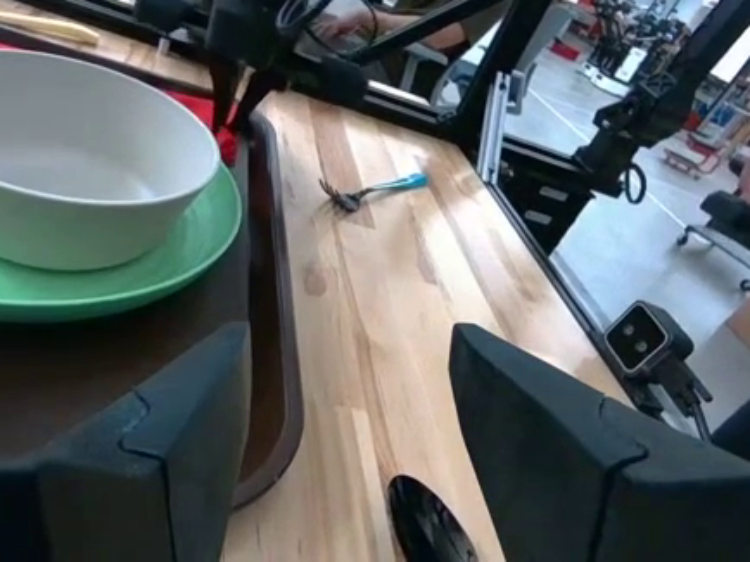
Question: To move the bowl @ column 64, row 158 closer to the middle of the picture, which way would it have to go, right or left?
Answer: Right

Question: Which vertical rule-of-thirds line is the bowl @ column 64, row 158 nearer to: right or left?
Answer: Left

